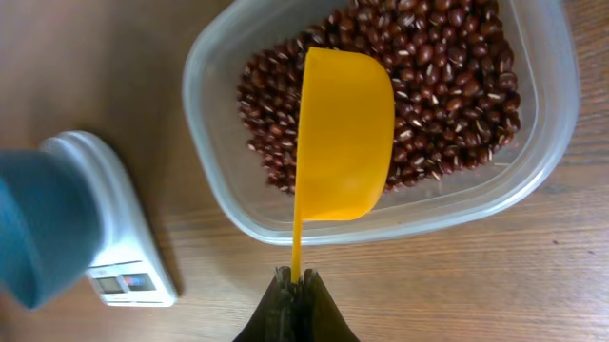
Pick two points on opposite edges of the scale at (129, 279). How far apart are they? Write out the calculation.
True size ~ 21.7 cm
Edges: (68, 132), (141, 306)
Size in pixels = sqrt((141 - 68)**2 + (306 - 132)**2) = 189 px
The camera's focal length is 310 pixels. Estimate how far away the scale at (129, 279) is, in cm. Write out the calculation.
Distance = focal length * true size / size in pixels = 310 * 21.7 / 189 = 35.6 cm
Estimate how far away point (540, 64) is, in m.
0.092
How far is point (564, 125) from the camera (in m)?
0.090
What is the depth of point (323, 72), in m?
0.101
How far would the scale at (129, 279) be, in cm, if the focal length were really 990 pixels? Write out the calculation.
Distance = focal length * true size / size in pixels = 990 * 21.7 / 189 = 113.7 cm
